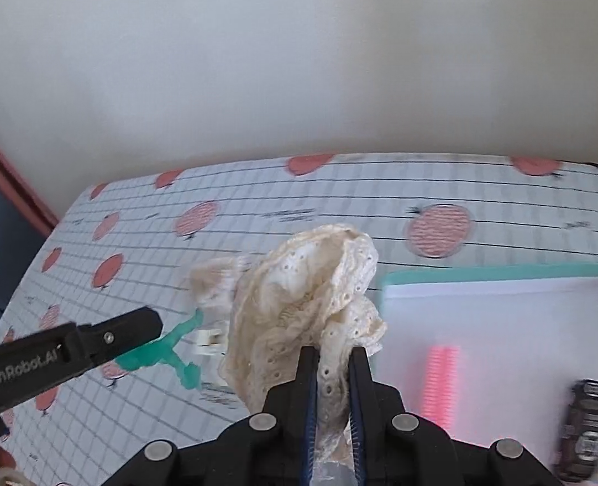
Operator: Depth reading at the spot at (496,123)? Roughly is fine.
Robot: The depth is 37 centimetres.
Operator: The spot at (160,108) is further than the spot at (131,51) by how much? Roughly is fine.
Robot: Roughly 9 centimetres.
Operator: Would you say the spot at (359,336) is behind the spot at (504,368), depth-wise, from the camera's view? (yes/no)
Robot: no
